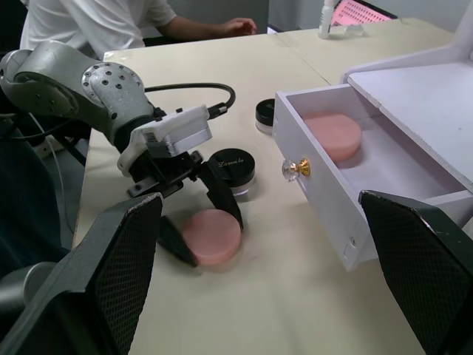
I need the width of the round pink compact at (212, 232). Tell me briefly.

Maybe 5.0 centimetres.

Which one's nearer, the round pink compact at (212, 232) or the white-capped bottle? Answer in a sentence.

The round pink compact sits closer.

